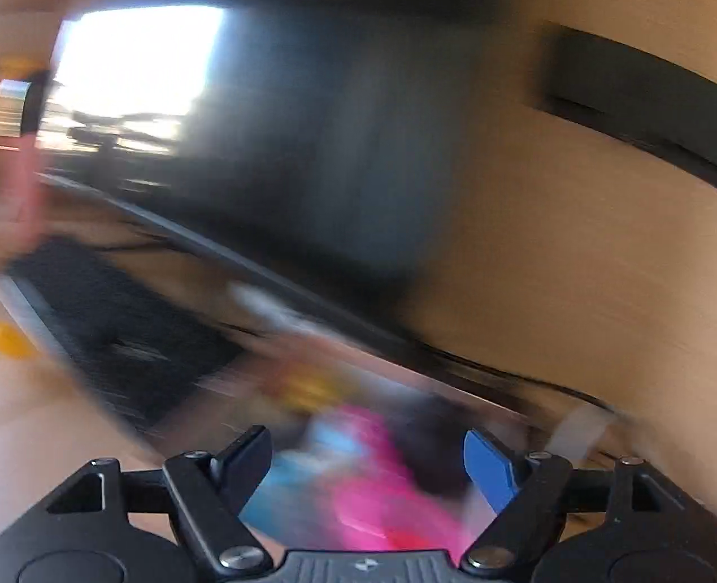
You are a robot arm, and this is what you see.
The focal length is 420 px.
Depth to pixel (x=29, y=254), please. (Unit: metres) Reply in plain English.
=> From where the picture was taken, pixel (x=29, y=254) is about 0.432 metres away.
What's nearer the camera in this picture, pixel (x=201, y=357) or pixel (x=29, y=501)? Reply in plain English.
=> Depth-wise, of pixel (x=201, y=357) and pixel (x=29, y=501), the nearer is pixel (x=29, y=501).
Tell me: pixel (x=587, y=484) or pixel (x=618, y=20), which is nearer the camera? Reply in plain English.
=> Pixel (x=587, y=484) and pixel (x=618, y=20) differ in depth, and the closer of them is pixel (x=587, y=484).
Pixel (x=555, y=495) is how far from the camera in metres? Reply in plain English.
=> From where the picture was taken, pixel (x=555, y=495) is about 0.069 metres away.
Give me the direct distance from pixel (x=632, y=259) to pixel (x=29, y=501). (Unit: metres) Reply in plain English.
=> The segment joining pixel (x=632, y=259) and pixel (x=29, y=501) has a length of 0.514 metres.
